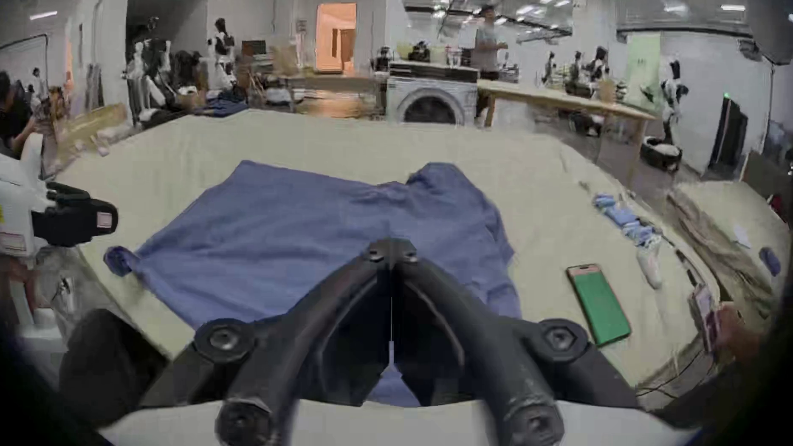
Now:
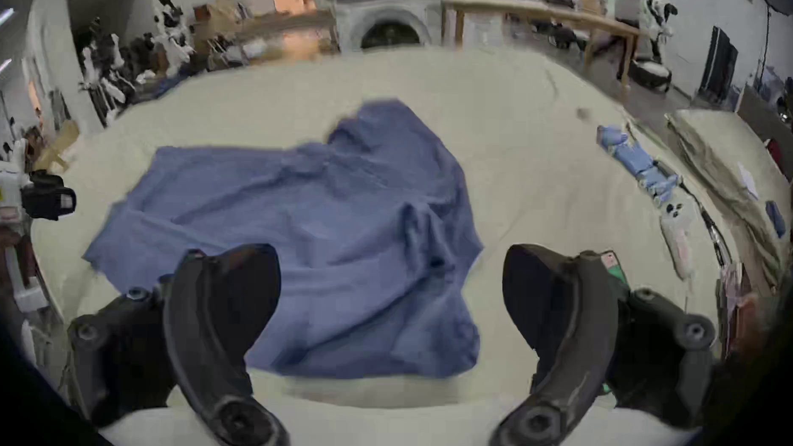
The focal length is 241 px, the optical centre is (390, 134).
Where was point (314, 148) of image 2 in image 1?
[397, 185]
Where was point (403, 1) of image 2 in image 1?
[445, 81]
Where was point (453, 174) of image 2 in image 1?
[494, 213]
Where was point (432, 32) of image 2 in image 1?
[467, 113]
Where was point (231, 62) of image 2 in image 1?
[270, 102]
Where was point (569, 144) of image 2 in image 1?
[571, 203]
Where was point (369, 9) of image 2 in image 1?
[415, 84]
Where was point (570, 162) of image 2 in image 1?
[570, 214]
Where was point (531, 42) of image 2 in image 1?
[552, 126]
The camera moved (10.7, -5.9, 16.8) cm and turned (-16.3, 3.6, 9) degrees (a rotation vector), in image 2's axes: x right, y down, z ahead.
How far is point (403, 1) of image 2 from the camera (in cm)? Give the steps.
Match in image 1: (445, 81)
Lens distortion: too large to triangulate
Depth ≈ 115.0 cm
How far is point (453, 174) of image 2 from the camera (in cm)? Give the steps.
Match in image 1: (494, 213)
Lens distortion: too large to triangulate
Depth ≈ 30.1 cm
